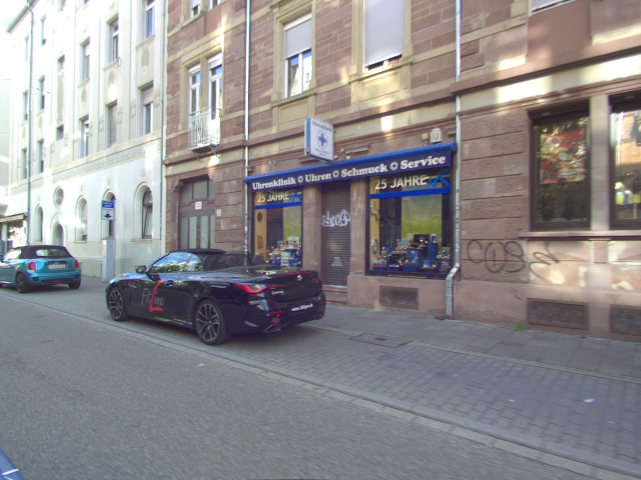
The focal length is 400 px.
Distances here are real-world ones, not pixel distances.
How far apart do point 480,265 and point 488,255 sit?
238mm

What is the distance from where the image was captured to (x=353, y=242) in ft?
29.3

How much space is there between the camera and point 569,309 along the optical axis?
6432 mm

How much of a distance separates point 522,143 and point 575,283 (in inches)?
90.3

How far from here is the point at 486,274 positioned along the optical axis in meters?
7.10

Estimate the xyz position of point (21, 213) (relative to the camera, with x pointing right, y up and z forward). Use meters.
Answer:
(-18.84, 1.62, 24.06)

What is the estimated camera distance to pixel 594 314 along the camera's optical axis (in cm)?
609

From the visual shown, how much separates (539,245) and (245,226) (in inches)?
278

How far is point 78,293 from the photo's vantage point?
468 inches

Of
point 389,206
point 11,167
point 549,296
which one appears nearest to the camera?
point 549,296

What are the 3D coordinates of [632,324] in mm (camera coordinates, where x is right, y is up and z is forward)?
(4353, -1147, 5887)

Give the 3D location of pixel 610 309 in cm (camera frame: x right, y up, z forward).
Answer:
(411, -97, 597)

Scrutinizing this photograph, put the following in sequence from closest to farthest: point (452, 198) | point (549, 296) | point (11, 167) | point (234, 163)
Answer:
point (549, 296), point (452, 198), point (234, 163), point (11, 167)

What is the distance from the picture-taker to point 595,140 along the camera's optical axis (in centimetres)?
623

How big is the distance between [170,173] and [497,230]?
1051 centimetres

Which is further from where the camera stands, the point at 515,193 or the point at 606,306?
the point at 515,193

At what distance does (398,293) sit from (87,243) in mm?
15552

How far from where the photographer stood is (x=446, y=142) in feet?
25.0

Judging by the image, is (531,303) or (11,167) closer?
(531,303)

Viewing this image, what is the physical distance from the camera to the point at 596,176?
633 cm

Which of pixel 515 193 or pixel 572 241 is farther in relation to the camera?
pixel 515 193

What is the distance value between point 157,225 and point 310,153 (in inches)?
311

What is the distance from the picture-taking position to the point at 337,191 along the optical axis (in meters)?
9.51
